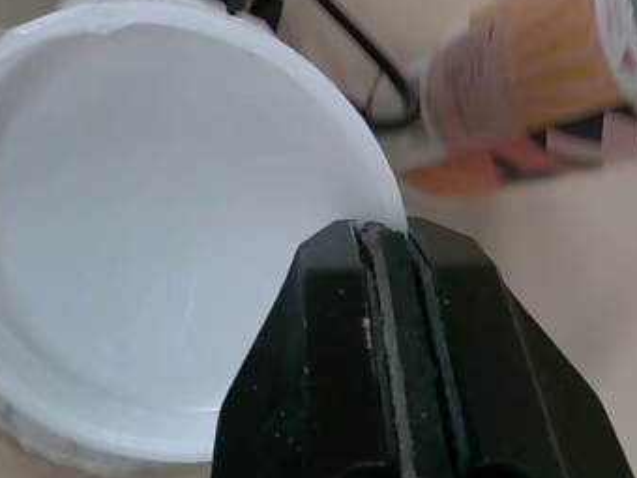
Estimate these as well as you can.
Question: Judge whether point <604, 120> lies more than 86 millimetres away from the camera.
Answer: Yes.

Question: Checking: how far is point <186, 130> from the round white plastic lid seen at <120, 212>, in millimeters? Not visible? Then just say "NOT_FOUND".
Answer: 15 millimetres.

